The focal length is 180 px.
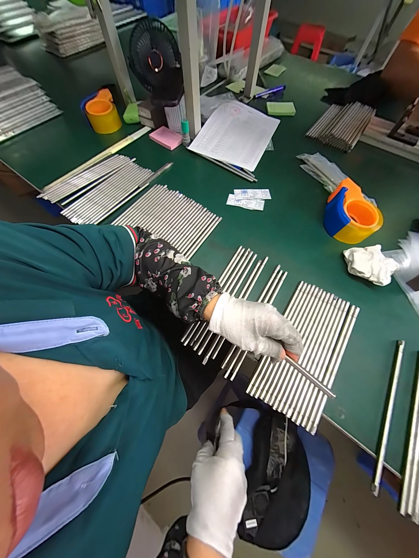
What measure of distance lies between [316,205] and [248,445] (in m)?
0.69

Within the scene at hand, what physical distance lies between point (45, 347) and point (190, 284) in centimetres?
15.4

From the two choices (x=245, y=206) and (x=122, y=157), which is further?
(x=122, y=157)

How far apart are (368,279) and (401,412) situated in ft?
0.77

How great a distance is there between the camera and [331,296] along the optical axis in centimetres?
37.3

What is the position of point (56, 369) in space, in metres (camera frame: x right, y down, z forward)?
(-0.131, 0.077, 0.155)

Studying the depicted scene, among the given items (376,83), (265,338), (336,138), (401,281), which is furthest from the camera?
(376,83)

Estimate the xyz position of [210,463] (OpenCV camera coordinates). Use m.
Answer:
(0.002, 0.252, 0.247)

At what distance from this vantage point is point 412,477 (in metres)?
0.26

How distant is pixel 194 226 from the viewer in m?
0.45

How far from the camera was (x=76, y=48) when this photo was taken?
0.88 metres

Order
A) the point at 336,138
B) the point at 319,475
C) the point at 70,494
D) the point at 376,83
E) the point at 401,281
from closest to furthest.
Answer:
1. the point at 70,494
2. the point at 401,281
3. the point at 319,475
4. the point at 336,138
5. the point at 376,83

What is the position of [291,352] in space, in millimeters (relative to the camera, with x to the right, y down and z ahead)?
(104, 94, 230)

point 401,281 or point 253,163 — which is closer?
point 401,281

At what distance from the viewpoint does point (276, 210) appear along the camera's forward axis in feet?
1.54

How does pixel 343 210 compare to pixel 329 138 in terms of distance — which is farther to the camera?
pixel 329 138

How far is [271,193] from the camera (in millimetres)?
497

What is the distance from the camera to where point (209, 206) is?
0.47 metres

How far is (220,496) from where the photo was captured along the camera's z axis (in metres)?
0.22

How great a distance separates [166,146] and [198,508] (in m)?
0.79

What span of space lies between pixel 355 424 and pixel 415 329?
0.735ft

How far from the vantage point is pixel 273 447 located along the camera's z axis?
48.8 centimetres

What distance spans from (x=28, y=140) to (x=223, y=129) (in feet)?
2.13
